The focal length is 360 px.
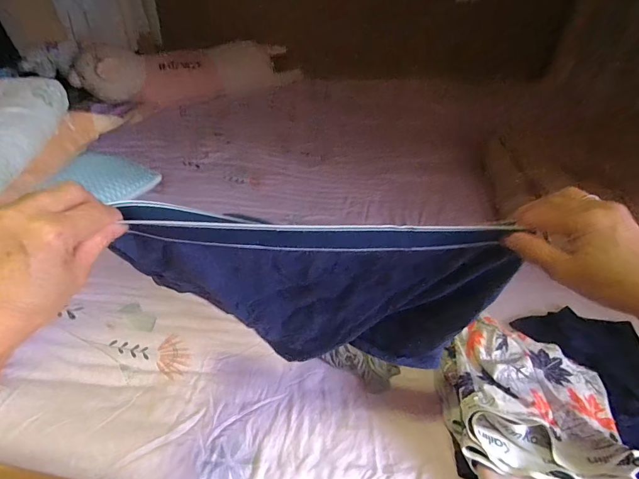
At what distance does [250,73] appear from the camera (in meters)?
1.63

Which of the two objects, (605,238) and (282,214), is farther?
(282,214)

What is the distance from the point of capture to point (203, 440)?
0.49 metres

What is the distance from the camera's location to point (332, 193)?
3.502 ft

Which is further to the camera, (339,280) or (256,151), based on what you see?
(256,151)

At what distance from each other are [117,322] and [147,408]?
0.20 m

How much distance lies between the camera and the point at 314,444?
1.672 ft

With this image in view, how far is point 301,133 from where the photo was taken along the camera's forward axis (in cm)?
134.3

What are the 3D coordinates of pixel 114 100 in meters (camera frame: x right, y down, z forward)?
(-0.791, -0.538, 1.387)

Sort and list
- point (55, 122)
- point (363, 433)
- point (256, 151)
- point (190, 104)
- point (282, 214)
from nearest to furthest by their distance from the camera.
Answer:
point (363, 433), point (55, 122), point (282, 214), point (256, 151), point (190, 104)

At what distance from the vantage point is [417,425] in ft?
1.77

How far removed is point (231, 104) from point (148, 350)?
1.20 metres

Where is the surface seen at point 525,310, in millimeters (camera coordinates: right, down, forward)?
(421, 145, 735)

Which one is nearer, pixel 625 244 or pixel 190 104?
pixel 625 244

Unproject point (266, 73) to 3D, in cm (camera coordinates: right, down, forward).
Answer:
(-24.3, -75.9, 164.4)

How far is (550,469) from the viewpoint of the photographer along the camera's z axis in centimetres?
43.8

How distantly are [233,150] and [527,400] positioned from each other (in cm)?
105.4

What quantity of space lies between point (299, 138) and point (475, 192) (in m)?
0.64

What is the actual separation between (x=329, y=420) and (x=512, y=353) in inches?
11.74

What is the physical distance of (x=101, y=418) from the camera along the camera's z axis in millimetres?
486

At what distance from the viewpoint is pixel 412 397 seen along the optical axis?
0.57 meters

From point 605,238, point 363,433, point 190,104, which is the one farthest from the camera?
point 190,104

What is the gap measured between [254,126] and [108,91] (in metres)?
0.57
